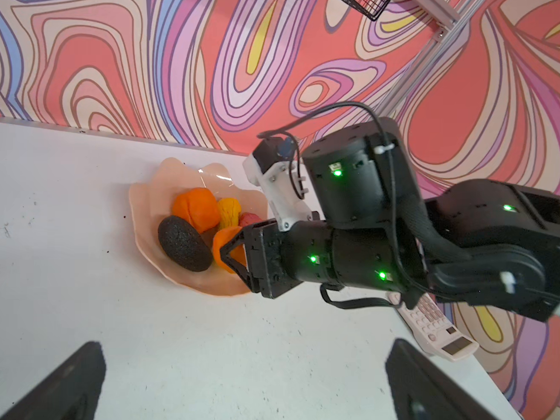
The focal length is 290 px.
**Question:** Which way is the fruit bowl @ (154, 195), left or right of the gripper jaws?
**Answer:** left

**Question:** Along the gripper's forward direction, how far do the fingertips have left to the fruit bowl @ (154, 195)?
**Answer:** 34.4 cm

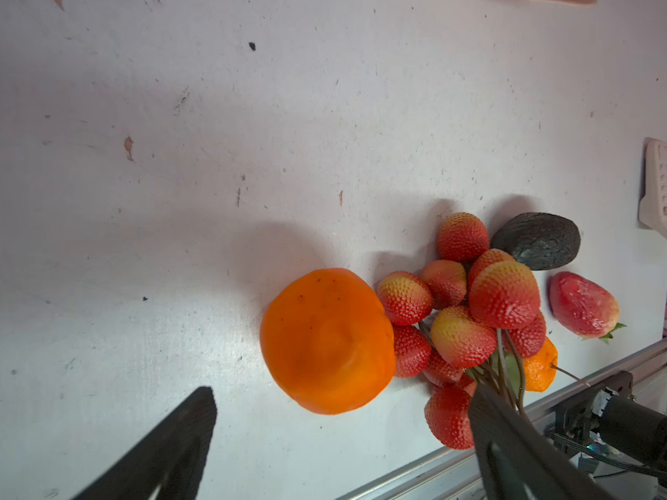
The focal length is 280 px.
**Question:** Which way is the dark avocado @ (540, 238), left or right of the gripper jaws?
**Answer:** right

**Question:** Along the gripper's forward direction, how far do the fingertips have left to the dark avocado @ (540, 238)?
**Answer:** 15.4 cm

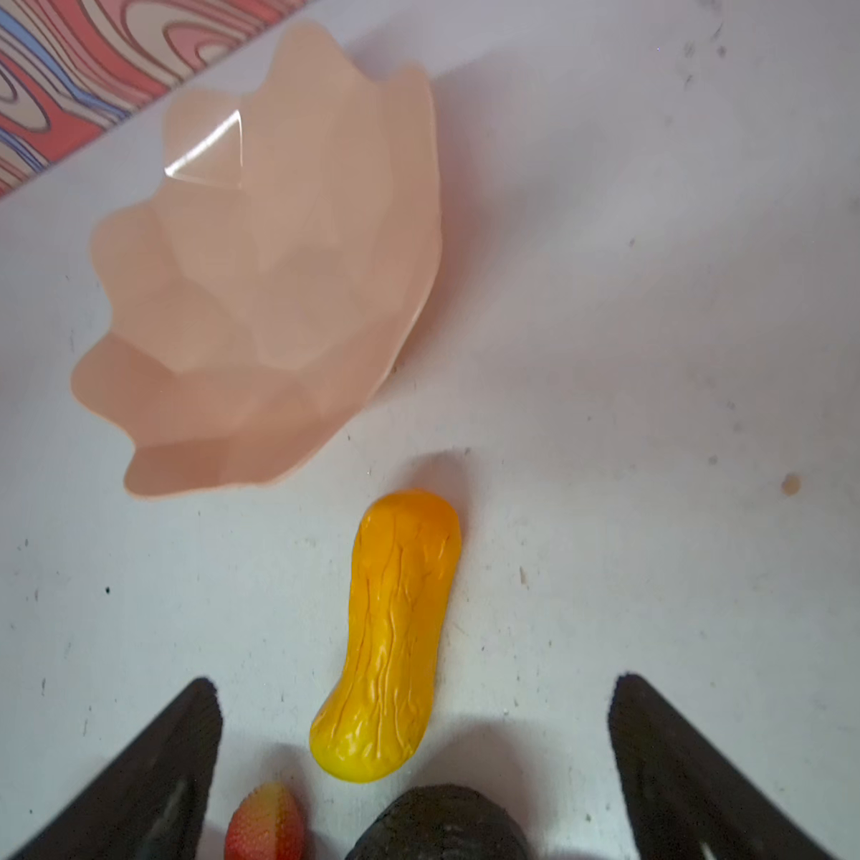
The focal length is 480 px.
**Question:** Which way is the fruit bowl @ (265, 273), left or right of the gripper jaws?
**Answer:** left

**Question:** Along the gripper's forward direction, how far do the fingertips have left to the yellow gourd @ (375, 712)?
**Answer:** 6.8 cm

